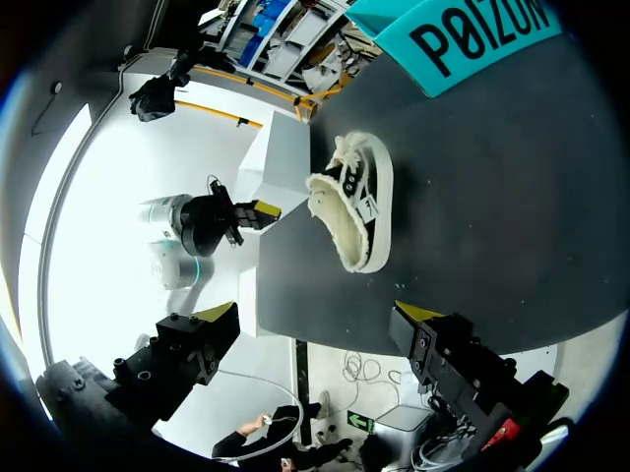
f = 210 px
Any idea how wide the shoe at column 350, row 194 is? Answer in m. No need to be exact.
Approximately 0.14 m.

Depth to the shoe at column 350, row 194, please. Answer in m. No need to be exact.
Approximately 0.30 m.

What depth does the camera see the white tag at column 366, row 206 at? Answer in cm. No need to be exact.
Looks like 30 cm.

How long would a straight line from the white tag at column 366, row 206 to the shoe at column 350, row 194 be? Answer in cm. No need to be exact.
Roughly 3 cm in a straight line.

